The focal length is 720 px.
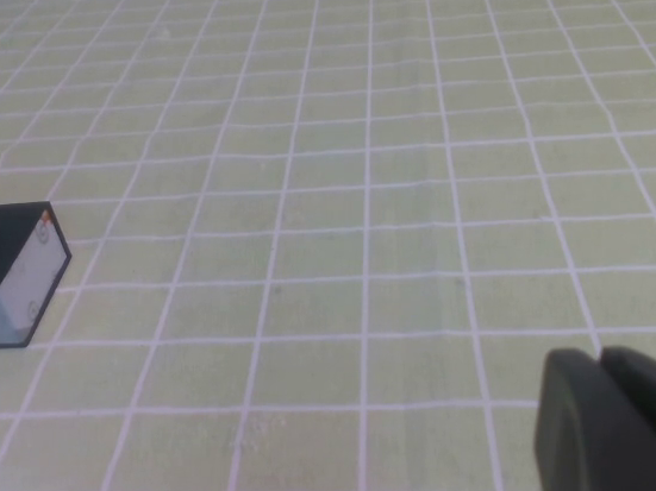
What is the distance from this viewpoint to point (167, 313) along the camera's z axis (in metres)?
0.37

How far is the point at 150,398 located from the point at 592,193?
10.50 inches

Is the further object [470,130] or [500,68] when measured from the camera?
[500,68]

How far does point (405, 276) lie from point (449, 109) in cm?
18.3

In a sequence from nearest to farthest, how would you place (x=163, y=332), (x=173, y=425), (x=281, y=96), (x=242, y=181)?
1. (x=173, y=425)
2. (x=163, y=332)
3. (x=242, y=181)
4. (x=281, y=96)

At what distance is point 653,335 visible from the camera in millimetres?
325

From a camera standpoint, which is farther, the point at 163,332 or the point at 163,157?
the point at 163,157

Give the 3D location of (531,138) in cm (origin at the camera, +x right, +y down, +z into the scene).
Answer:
(13.1, -6.9, 47.1)

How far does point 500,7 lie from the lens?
25.71 inches

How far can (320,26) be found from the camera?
656 mm

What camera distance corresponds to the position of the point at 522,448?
283 millimetres

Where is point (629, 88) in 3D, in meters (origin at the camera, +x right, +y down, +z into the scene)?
(0.208, -0.109, 0.510)

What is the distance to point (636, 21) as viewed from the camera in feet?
1.97

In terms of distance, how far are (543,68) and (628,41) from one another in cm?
8.0

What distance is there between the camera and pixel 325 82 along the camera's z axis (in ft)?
1.86

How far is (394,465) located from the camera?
11.13 inches

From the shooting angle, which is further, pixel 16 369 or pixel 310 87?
pixel 310 87

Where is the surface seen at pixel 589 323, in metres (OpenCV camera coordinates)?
(0.120, 0.036, 0.334)

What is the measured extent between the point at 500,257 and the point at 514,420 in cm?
10.7

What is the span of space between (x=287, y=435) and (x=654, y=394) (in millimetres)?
218

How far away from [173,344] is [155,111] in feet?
0.86

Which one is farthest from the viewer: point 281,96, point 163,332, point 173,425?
point 281,96

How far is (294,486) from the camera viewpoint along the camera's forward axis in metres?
0.28
